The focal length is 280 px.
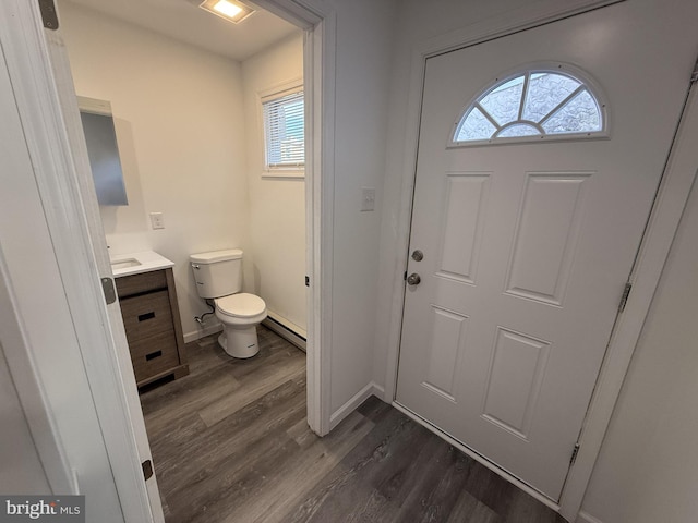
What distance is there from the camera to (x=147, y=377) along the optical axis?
6.00ft

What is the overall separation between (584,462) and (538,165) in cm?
123

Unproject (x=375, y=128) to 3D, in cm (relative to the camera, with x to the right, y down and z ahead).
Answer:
(14, -68, 143)

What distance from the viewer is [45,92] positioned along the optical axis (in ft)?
1.86

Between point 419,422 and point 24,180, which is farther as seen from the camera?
point 419,422

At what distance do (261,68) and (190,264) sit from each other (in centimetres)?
164

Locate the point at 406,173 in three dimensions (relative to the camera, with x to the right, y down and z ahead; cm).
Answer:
(30, -46, 146)

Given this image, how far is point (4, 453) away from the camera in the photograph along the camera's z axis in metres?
0.48

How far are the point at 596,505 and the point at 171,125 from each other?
3.18 m

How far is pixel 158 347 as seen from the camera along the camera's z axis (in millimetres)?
1845

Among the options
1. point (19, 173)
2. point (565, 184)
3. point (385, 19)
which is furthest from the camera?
point (385, 19)

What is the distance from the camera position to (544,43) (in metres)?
1.03

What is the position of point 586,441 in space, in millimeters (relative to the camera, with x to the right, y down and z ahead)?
(965, 734, 1136)

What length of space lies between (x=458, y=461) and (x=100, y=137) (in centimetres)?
277

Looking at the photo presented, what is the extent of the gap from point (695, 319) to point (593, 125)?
710 mm

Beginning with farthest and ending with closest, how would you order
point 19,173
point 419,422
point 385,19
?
point 419,422, point 385,19, point 19,173

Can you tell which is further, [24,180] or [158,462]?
[158,462]

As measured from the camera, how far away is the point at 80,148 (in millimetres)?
647

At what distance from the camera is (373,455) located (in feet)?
4.84

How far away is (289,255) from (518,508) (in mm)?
2018

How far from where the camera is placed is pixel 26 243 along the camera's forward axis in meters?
0.58

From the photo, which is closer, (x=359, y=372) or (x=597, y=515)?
(x=597, y=515)

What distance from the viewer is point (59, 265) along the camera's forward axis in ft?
2.06
